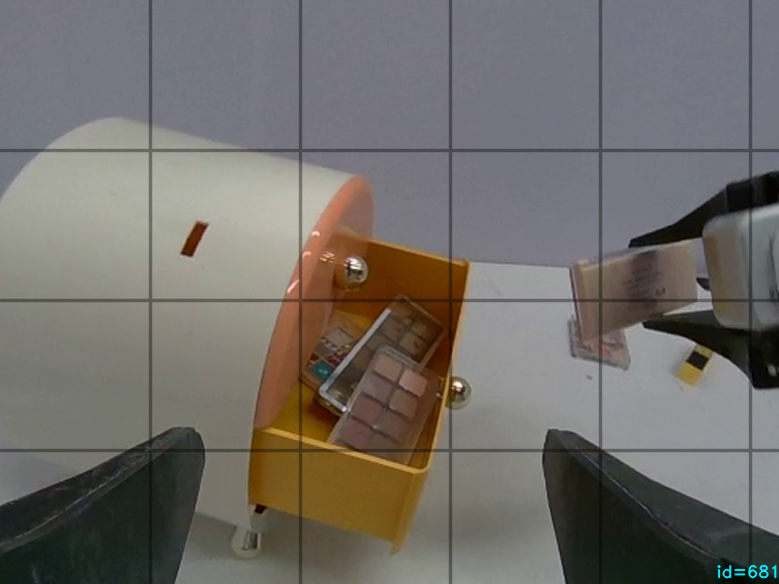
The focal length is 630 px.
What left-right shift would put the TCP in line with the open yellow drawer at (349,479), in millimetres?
Left 18 millimeters
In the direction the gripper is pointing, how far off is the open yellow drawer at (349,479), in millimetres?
Approximately 87 millimeters
